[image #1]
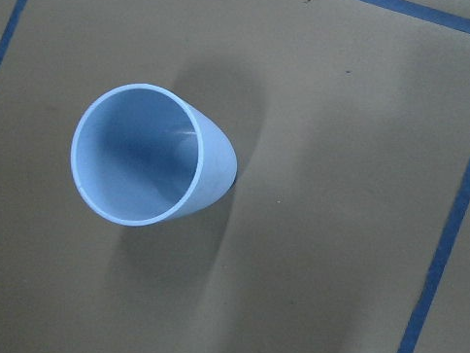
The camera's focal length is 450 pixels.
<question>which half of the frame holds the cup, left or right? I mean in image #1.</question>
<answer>Left</answer>
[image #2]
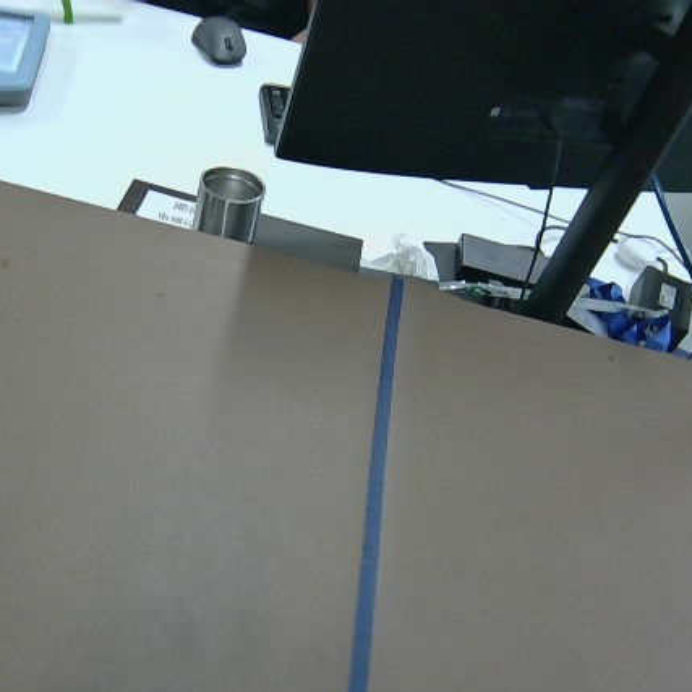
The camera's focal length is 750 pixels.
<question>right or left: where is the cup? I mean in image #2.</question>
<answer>Left</answer>
